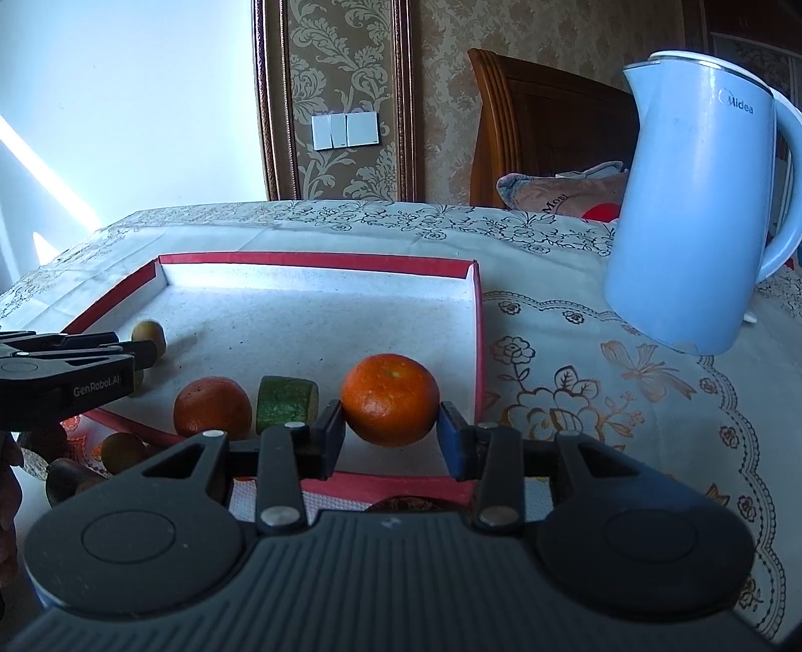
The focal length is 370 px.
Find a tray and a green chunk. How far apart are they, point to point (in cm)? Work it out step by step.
Tray: pixel (240, 315), depth ≈ 29.2 cm
Green chunk: pixel (285, 399), depth ≈ 17.1 cm
Difference in the image plane ≈ 8.4 cm
Depth difference = 29.2 − 17.1 = 12.1 cm
Distance = √(difference in the image plane² + depth difference²) = √(8.4² + 12.1²) = 14.7 cm
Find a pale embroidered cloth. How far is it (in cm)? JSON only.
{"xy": [627, 394], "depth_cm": 19.8}
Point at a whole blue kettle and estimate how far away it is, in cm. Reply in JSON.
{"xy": [689, 257], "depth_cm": 21.0}
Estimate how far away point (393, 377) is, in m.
0.138
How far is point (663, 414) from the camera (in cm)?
17.9
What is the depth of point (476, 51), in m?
0.923
